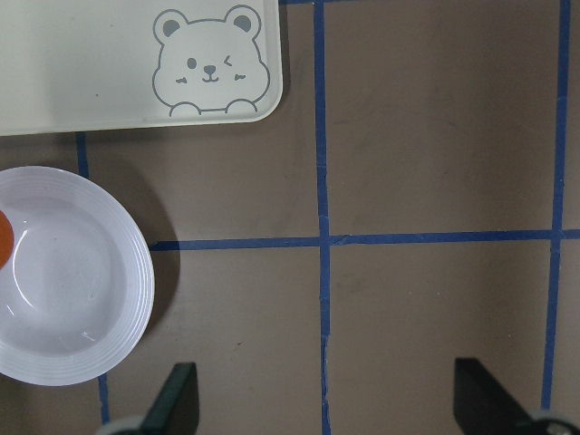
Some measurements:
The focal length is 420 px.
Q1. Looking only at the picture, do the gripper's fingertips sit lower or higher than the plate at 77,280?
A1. lower

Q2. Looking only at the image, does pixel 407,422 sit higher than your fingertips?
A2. no

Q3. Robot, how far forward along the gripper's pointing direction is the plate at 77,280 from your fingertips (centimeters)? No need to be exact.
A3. 28

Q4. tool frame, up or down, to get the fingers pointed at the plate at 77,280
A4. down

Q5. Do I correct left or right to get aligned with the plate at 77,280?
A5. left

